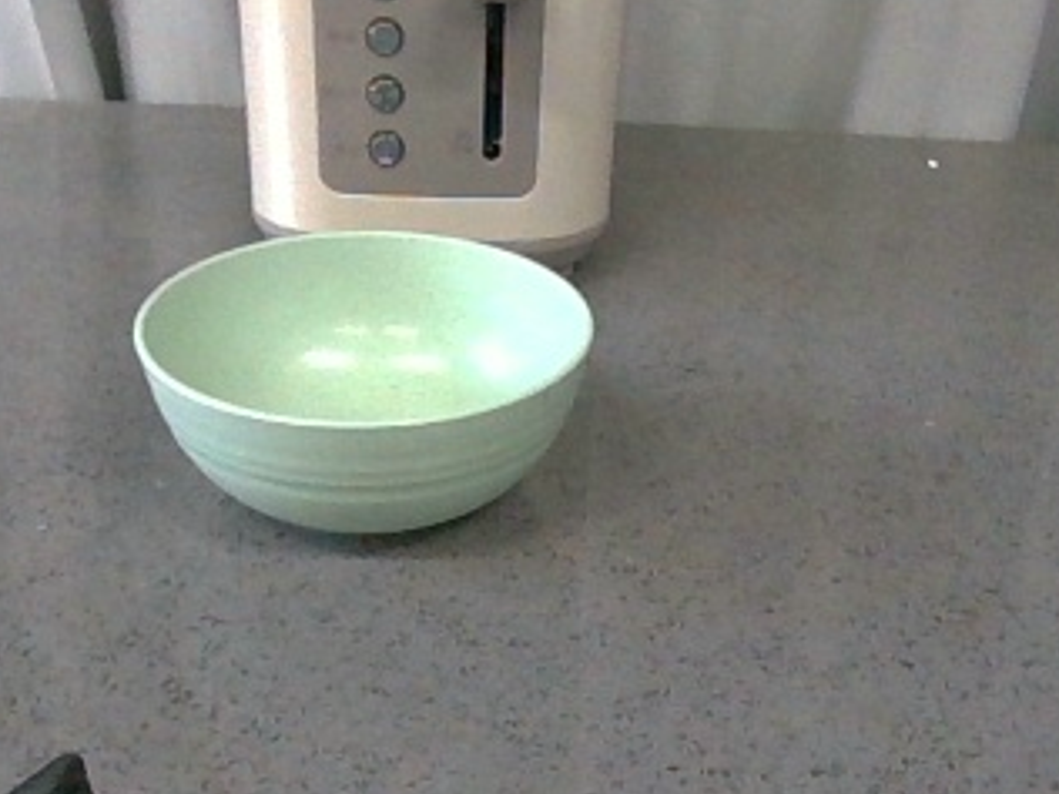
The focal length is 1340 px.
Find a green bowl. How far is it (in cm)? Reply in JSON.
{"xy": [360, 380], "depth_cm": 46.0}
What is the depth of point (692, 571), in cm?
40.0
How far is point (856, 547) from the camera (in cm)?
41.5
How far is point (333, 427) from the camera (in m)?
0.35
